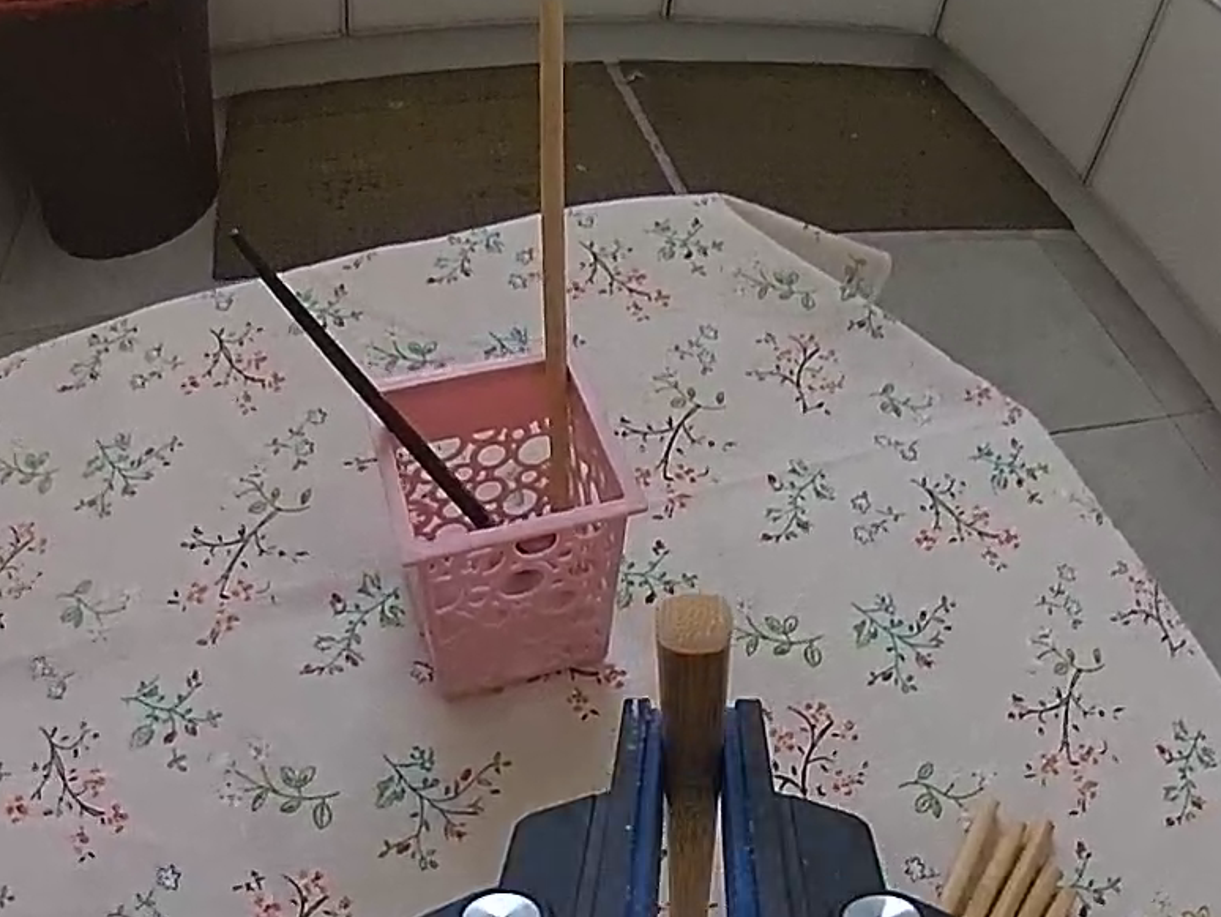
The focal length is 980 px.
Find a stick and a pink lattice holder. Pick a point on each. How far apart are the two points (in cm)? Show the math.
Stick: at (694, 627), depth ≈ 10.3 cm
Pink lattice holder: at (510, 605), depth ≈ 31.9 cm
Difference across the image ≈ 6.7 cm
Depth difference = 31.9 − 10.3 = 21.6 cm
Distance = √(difference across the image² + depth difference²) = √(6.7² + 21.6²) = 22.6 cm
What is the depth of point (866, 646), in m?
0.400
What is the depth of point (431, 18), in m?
1.044
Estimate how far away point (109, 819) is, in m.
0.296
